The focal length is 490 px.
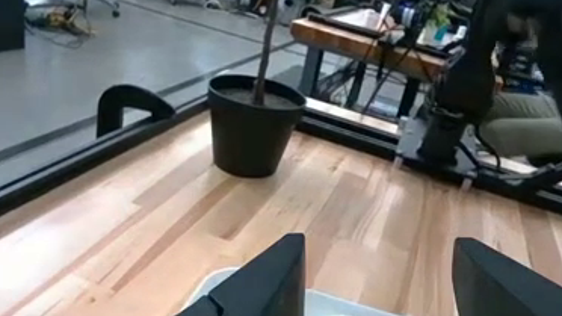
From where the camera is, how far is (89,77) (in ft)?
11.639

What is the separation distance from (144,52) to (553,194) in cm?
406.9

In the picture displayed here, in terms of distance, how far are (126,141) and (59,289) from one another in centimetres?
25.4

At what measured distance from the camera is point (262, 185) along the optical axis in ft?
1.973

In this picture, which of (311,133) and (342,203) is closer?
(342,203)

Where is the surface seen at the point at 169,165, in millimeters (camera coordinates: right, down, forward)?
(-130, 10, 606)

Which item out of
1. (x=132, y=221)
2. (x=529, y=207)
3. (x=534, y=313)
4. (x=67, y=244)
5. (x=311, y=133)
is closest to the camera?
(x=534, y=313)

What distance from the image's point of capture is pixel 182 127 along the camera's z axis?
71.2 centimetres

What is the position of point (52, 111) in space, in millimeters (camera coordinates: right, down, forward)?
(-1284, -261, 2958)

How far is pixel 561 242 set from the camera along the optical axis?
0.595 m

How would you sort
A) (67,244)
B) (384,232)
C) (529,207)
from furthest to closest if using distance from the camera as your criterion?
(529,207) > (384,232) > (67,244)

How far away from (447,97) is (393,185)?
15.3 cm

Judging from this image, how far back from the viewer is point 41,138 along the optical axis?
265.1cm

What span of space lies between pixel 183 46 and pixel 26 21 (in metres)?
1.241

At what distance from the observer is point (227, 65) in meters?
4.439

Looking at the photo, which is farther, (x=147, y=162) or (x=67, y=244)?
(x=147, y=162)

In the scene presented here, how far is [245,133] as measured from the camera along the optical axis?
580mm

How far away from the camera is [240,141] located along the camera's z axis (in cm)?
58.6

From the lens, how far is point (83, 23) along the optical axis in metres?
4.457

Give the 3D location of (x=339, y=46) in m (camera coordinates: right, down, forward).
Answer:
(0.221, -0.415, 1.827)

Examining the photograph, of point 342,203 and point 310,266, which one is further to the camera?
point 342,203

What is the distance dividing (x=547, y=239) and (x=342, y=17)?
164.8 centimetres

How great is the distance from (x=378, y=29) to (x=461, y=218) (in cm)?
148.5
